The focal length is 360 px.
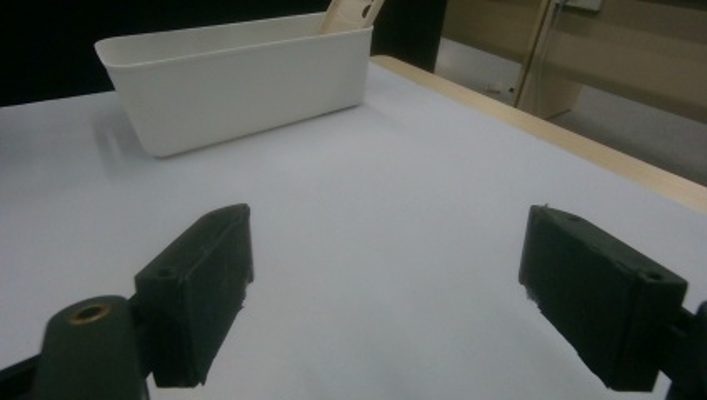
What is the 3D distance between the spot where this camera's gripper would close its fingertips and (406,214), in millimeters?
192

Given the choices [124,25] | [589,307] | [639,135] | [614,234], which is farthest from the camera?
[639,135]

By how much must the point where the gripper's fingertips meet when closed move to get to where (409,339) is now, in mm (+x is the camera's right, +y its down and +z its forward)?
(24, 75, 100)

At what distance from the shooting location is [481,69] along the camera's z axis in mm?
2629

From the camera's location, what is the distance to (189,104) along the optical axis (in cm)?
33.9

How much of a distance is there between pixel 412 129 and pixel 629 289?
0.367m

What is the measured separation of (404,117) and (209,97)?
222 millimetres

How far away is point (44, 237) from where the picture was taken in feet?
0.884

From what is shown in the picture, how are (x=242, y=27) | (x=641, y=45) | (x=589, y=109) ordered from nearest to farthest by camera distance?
(x=242, y=27) → (x=641, y=45) → (x=589, y=109)

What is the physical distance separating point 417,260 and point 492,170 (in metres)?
0.149

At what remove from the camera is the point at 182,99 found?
33.4 centimetres

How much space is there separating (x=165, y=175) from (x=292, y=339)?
0.698 feet

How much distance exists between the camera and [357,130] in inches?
16.29

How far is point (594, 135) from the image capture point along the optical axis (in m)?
1.887

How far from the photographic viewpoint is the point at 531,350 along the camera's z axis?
20.8 centimetres

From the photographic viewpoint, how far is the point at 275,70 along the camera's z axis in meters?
0.370

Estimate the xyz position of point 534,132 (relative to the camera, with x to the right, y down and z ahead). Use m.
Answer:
(0.233, -0.087, 0.464)

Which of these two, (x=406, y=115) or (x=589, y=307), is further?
(x=406, y=115)

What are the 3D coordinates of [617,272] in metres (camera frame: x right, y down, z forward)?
(0.051, 0.014, 0.070)

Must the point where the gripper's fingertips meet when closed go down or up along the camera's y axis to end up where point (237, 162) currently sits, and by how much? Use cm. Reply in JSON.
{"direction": "up", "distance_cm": 4.3}

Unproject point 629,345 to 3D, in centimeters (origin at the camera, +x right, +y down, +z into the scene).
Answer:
(5.3, 2.8, 6.9)

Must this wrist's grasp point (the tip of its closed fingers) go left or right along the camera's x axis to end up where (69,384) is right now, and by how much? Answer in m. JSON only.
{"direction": "left", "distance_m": 0.044}

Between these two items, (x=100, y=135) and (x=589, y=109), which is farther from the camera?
(x=589, y=109)

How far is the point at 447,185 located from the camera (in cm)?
33.5

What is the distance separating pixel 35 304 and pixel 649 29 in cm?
179.5

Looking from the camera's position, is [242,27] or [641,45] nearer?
[242,27]
